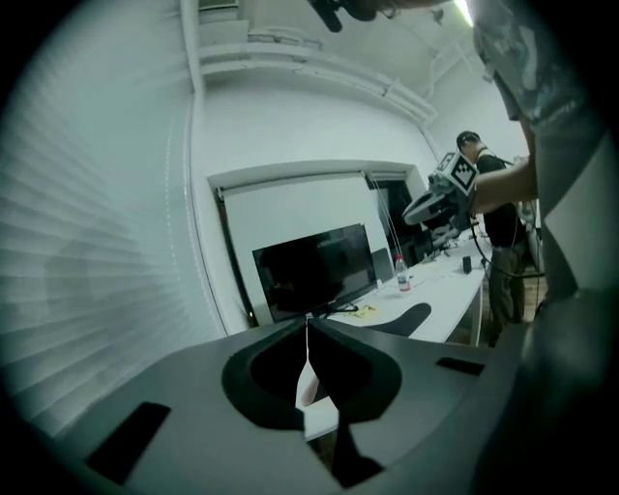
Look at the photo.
Test: the monitor at x=325, y=271 width greater than 900 millimeters? (yes/no) No.
how far is the bottle at x=400, y=267 from the monitor at x=325, y=271 in real life
Use millimetres. It comes to 412 millimeters.
